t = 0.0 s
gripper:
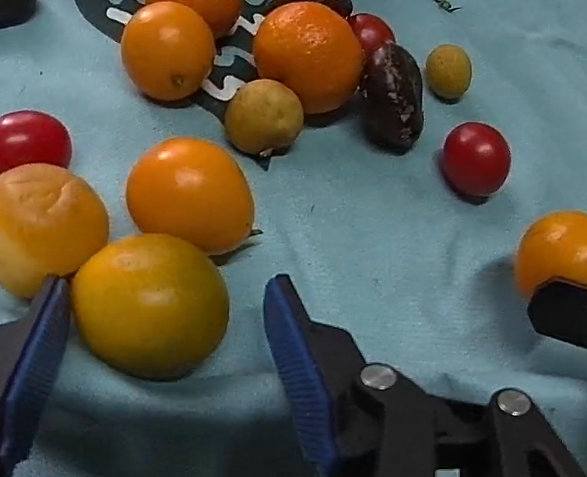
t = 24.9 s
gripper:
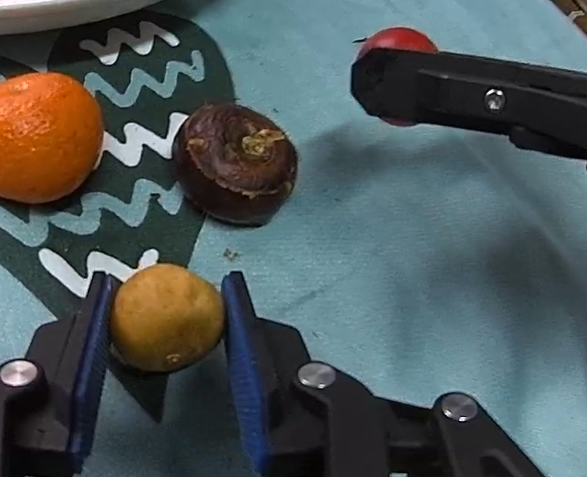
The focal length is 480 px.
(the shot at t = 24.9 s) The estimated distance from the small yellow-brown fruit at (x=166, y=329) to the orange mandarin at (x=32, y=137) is 2.6 inches.
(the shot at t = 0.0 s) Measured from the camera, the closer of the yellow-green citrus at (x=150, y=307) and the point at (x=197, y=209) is the yellow-green citrus at (x=150, y=307).
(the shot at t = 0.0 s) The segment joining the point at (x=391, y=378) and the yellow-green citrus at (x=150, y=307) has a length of 2.2 inches.
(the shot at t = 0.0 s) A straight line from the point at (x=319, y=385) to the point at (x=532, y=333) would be 4.8 inches long.
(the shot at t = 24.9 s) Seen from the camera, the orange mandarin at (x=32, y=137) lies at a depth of 4.5 inches.
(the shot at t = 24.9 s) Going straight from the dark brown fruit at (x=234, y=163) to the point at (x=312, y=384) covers 3.3 inches.
